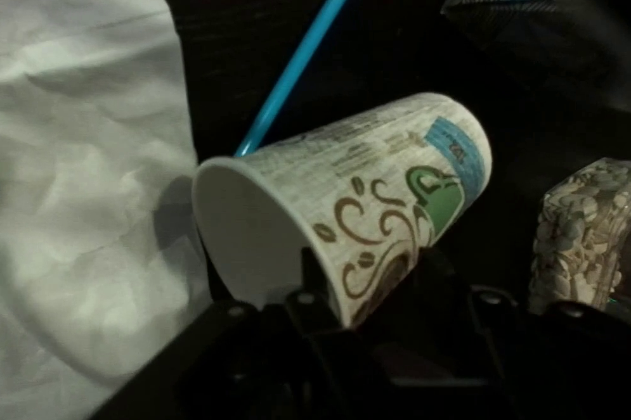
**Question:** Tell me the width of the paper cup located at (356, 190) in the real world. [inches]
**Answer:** That'd be about 2.7 inches.

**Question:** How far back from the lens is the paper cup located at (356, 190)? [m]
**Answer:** Estimated at 0.155 meters.

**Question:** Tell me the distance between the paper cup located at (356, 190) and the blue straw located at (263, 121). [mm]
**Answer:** Around 64 millimeters, point to point.

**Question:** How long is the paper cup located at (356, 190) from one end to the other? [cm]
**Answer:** 12.7 centimeters or so.

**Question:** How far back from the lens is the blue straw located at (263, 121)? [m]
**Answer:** I'd estimate 0.198 meters.

